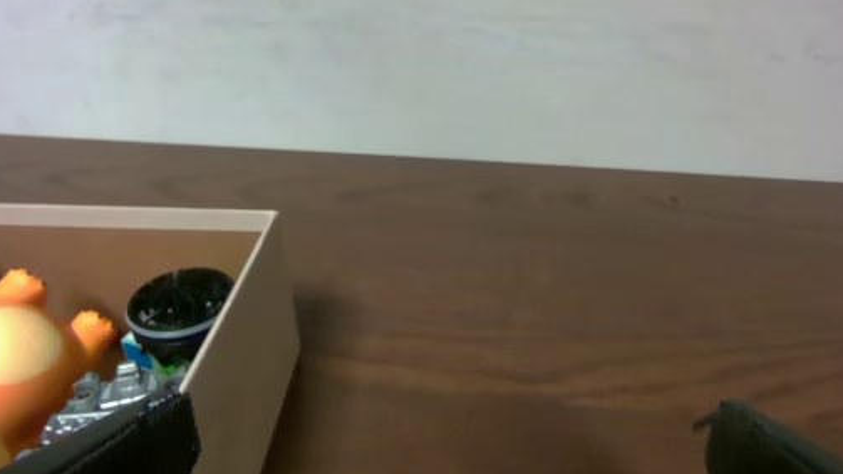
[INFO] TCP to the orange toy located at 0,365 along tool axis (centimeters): 12.3
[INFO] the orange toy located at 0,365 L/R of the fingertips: left
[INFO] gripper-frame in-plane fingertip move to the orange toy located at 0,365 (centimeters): 19.9 left, then 8.0 down
